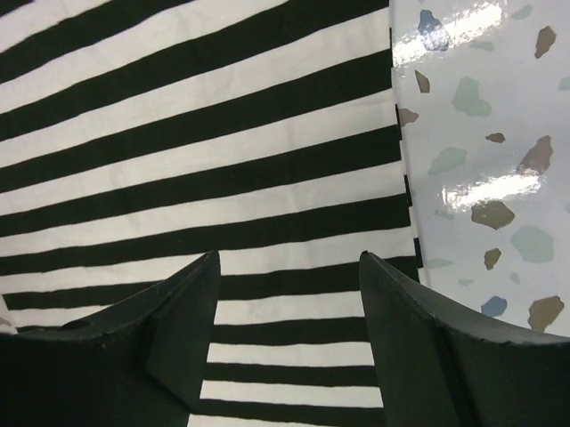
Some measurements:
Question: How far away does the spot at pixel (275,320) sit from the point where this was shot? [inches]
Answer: Roughly 10.1 inches.

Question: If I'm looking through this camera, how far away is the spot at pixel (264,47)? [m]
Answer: Roughly 0.198 meters.

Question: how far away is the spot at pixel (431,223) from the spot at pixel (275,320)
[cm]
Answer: Roughly 12.9 centimeters.

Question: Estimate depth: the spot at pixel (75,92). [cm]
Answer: Roughly 24.6 centimeters.

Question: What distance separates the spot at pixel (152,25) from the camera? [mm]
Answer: Roughly 214 millimeters.

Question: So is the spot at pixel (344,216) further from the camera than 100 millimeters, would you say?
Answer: Yes.

